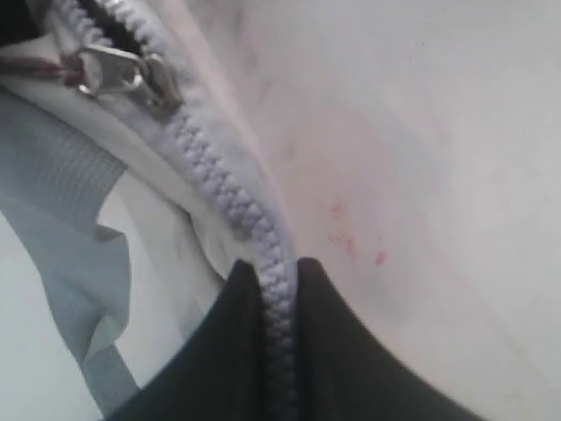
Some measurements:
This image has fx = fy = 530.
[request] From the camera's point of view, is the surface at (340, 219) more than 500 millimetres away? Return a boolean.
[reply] false
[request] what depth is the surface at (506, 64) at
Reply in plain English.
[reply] The surface at (506, 64) is at a depth of 286 millimetres.
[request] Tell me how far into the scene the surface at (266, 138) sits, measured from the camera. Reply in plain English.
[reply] The surface at (266, 138) appears at a camera distance of 282 millimetres.
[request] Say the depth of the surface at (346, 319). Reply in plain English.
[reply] The range from the camera to the surface at (346, 319) is 93 millimetres.
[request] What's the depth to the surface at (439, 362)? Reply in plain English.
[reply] The camera is separated from the surface at (439, 362) by 262 millimetres.
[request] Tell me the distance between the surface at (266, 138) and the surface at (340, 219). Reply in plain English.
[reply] The actual distance between the surface at (266, 138) and the surface at (340, 219) is close to 57 millimetres.
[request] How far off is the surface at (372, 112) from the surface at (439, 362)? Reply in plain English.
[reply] The actual distance between the surface at (439, 362) and the surface at (372, 112) is close to 128 millimetres.
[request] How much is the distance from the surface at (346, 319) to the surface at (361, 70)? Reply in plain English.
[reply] Straight-line distance, the surface at (346, 319) to the surface at (361, 70): 219 millimetres.
